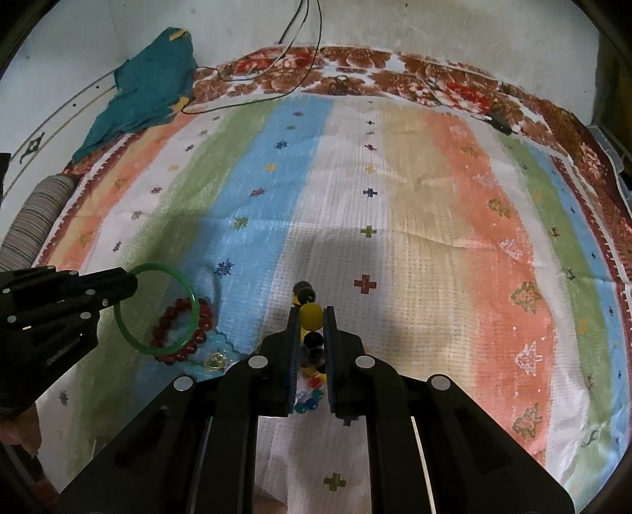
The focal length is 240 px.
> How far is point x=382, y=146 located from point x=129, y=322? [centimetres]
42.2 centimetres
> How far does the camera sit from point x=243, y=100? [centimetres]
50.4 centimetres
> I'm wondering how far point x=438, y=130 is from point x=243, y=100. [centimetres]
46.7 centimetres
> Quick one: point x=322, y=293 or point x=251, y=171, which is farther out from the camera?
point x=251, y=171
